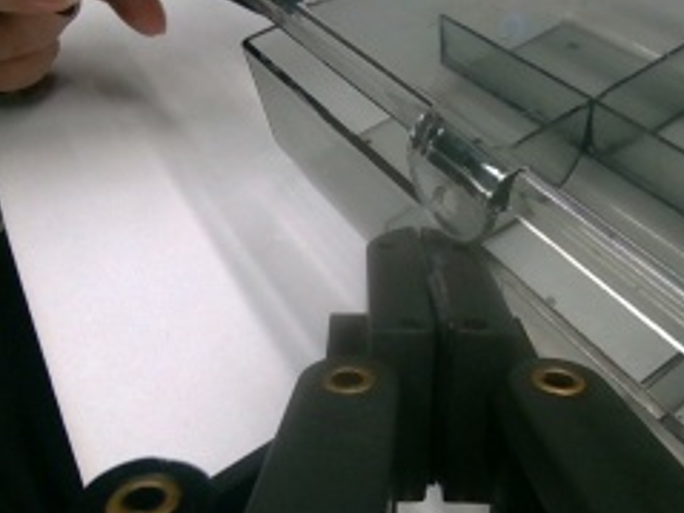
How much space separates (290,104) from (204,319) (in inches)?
2.30

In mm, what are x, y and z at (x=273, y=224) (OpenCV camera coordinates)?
(-19, -9, 178)

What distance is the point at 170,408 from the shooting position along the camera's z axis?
0.475ft

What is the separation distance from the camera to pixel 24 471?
23.9cm

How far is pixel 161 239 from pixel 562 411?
0.470 feet

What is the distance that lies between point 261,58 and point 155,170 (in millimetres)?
72

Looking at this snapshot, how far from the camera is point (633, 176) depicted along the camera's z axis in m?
0.161

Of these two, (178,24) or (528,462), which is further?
(178,24)

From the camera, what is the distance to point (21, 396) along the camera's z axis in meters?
0.260

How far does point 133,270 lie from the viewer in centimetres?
17.7

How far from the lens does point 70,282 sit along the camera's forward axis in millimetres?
179

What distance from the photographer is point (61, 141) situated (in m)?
0.226

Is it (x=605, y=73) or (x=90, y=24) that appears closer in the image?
(x=605, y=73)

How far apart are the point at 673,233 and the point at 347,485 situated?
12.6 cm

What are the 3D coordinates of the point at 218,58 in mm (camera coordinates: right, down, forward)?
(-48, -77, 245)

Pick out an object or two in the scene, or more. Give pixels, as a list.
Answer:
- small round clear catch (465,179)

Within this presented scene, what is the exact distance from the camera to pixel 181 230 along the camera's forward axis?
18.4cm
